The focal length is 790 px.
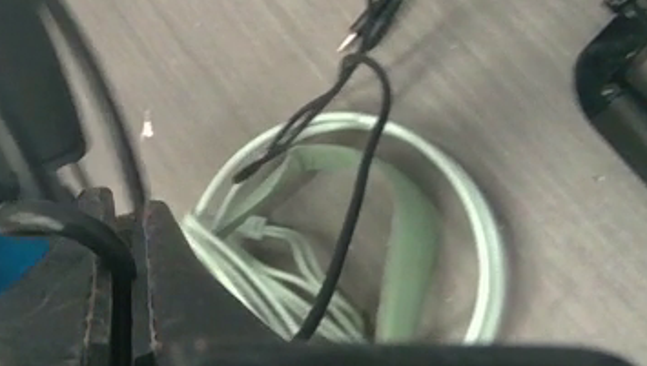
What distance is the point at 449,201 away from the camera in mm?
450

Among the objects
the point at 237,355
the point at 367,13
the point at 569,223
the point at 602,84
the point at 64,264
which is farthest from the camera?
the point at 367,13

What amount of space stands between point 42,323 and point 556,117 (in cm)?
37.2

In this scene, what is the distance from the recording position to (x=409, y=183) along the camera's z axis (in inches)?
17.89

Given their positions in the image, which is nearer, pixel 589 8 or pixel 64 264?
pixel 64 264

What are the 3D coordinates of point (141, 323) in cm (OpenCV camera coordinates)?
(-2.0, 1.5, 8.6)

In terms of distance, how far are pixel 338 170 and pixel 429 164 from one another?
0.056 meters

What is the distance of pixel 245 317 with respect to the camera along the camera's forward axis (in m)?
0.089

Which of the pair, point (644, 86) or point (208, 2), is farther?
point (208, 2)

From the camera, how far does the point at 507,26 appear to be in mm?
428

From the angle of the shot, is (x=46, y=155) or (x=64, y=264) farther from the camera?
(x=46, y=155)

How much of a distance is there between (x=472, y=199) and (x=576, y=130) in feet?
0.194

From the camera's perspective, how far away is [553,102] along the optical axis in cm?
42.2

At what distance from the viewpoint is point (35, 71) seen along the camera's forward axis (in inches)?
8.98

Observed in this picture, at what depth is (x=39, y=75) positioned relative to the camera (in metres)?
0.229

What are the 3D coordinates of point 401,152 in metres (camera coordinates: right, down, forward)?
(0.041, -0.018, 0.459)

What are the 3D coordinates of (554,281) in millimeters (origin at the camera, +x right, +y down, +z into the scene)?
(110, 47, 430)

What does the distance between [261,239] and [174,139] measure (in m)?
0.096

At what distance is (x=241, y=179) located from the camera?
482mm

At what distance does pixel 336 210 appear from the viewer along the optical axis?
1.578ft

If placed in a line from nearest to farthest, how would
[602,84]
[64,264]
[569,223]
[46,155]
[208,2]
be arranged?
[64,264] → [46,155] → [602,84] → [569,223] → [208,2]

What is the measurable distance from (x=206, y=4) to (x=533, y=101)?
0.694ft

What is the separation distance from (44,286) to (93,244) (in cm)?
1.6
